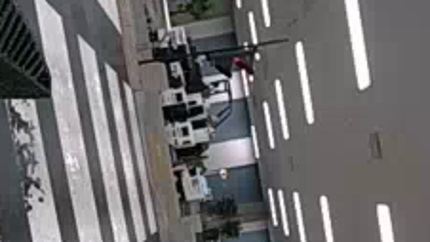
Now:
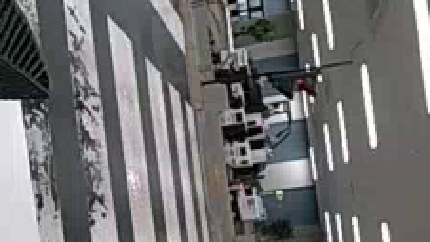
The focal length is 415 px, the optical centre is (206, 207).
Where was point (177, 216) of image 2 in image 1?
[121, 198]
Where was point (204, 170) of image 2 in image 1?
[146, 151]
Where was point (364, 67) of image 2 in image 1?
[299, 45]
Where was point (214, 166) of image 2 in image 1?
[156, 147]
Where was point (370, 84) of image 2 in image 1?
[305, 62]
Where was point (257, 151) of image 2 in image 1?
[199, 131]
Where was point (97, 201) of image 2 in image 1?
[33, 185]
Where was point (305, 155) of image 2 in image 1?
[246, 133]
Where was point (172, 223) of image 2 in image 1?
[115, 206]
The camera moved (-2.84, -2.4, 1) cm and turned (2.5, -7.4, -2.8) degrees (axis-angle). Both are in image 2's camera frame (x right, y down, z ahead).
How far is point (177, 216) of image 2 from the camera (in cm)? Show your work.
Same point in image 1: (121, 198)
Lens distortion: small
Corrected for the turn = (121, 198) rotated by (-2.5, 7.4, 2.8) degrees = (176, 213)
Parallax in y = 213 - 216 = -3 px, too small to triangulate
Depth ≈ 461.6 cm
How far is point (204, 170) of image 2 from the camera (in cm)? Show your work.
Same point in image 1: (146, 151)
Lens distortion: small
Corrected for the turn = (146, 151) rotated by (-2.5, 7.4, 2.8) degrees = (202, 168)
Parallax in x = 202 - 204 = -2 px, too small to triangulate
Depth ≈ 671.3 cm
